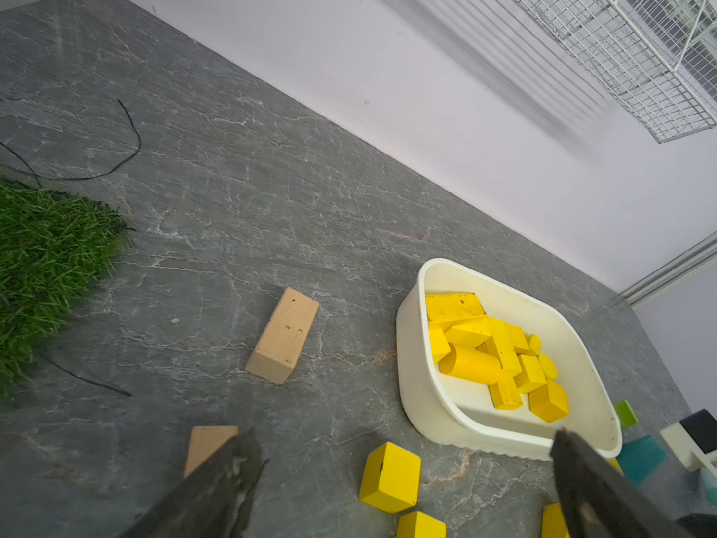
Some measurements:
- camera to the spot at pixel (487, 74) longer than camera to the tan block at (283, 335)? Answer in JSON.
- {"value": true}
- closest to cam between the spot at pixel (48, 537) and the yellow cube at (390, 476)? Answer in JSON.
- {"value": "spot at pixel (48, 537)"}
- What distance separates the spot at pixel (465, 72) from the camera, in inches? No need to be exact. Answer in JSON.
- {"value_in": 20}
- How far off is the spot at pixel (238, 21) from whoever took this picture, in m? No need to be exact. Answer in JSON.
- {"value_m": 0.49}
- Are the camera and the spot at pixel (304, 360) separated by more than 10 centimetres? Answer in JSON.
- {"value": true}
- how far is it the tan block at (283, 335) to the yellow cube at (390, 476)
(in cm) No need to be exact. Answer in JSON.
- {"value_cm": 12}
